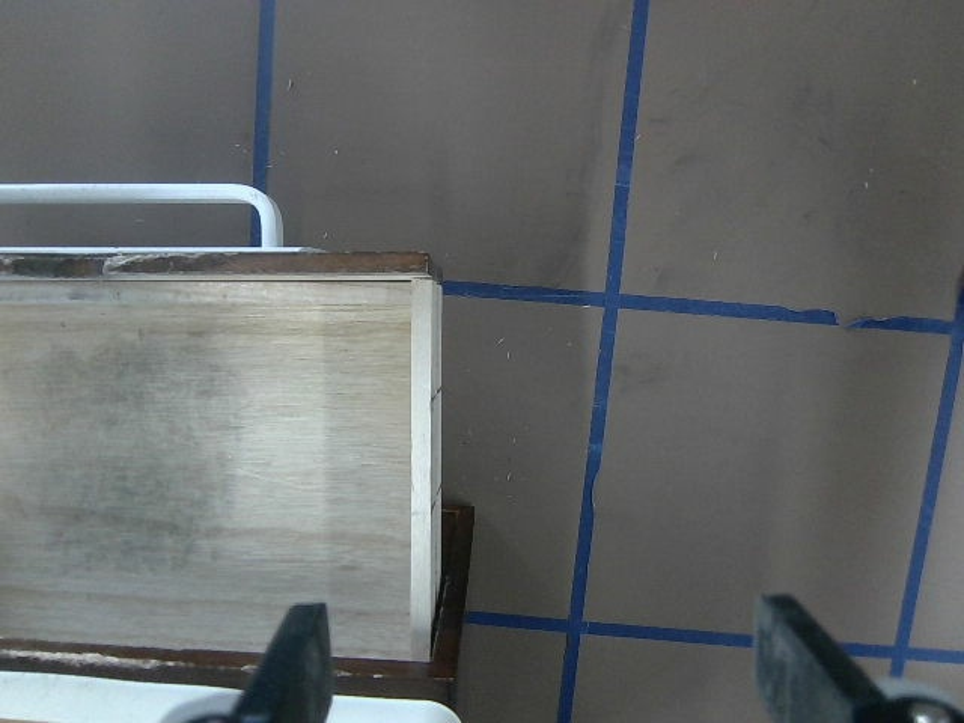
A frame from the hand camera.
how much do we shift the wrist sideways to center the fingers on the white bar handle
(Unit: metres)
0.234 left
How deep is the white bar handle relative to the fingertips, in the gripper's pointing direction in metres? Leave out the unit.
0.174
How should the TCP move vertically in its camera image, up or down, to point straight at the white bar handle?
up
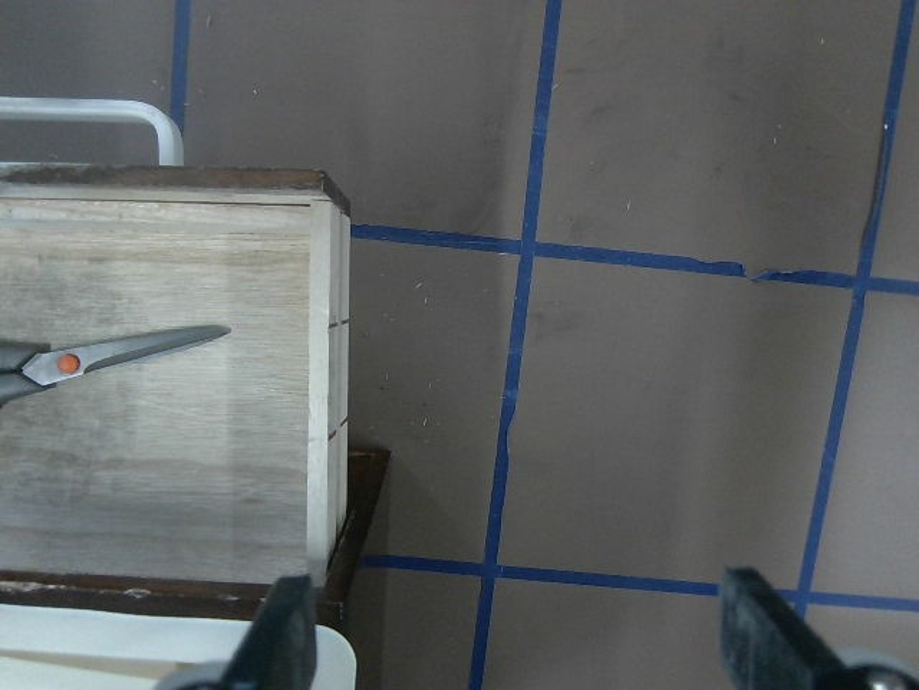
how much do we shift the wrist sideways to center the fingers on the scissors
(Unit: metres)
0.234 left
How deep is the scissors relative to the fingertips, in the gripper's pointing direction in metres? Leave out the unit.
0.182
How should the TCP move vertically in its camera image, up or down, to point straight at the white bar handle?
up
